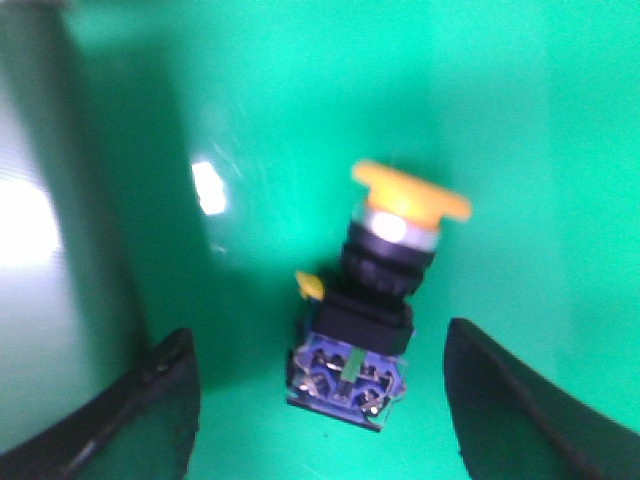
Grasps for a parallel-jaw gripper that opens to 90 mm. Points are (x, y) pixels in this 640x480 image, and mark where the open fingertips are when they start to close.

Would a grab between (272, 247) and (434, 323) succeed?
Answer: Yes

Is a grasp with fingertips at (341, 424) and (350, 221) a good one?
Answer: No

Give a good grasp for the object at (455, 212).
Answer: [[265, 263], [432, 308]]

